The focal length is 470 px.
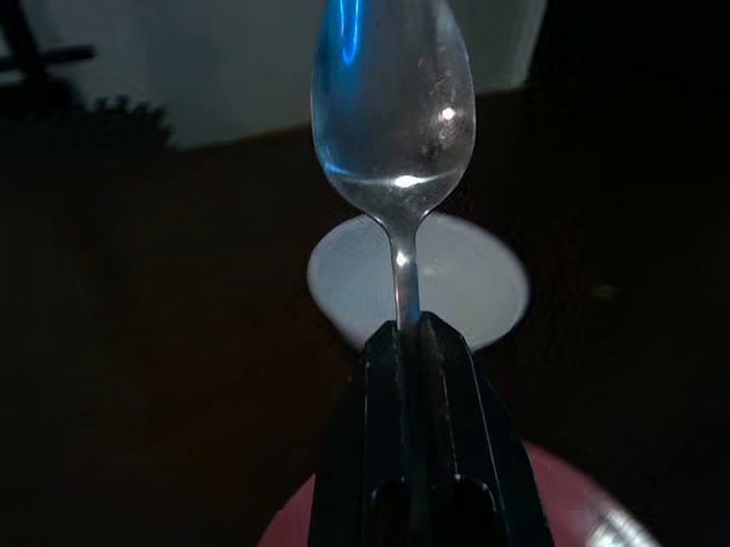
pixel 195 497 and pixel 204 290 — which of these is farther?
pixel 204 290

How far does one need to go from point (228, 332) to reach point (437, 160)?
0.236 m

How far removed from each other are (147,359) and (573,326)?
299mm

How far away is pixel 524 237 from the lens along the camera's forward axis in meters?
0.428

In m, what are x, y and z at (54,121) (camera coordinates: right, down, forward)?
(-0.645, -0.308, 0.945)

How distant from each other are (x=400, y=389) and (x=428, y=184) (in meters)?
0.061

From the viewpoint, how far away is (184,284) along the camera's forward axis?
350 millimetres

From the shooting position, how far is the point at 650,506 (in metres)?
0.242

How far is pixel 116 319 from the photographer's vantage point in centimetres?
32.3

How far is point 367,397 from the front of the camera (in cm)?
8.0

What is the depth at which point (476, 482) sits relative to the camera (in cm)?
6.5

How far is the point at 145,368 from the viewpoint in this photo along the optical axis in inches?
11.49

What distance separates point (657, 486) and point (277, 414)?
0.215 meters

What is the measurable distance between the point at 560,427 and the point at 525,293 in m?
0.092

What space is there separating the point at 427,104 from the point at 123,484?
240 mm

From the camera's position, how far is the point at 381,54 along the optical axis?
4.59 inches

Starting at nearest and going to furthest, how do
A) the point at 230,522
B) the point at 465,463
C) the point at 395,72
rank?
the point at 465,463 < the point at 395,72 < the point at 230,522

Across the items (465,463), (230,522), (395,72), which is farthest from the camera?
(230,522)

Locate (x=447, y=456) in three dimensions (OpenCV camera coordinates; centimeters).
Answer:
(1.2, 2.7, 6.8)

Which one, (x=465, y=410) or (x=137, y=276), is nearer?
(x=465, y=410)

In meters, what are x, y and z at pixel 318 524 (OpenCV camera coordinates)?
(-0.007, 0.034, 0.062)

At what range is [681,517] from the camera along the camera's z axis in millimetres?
239
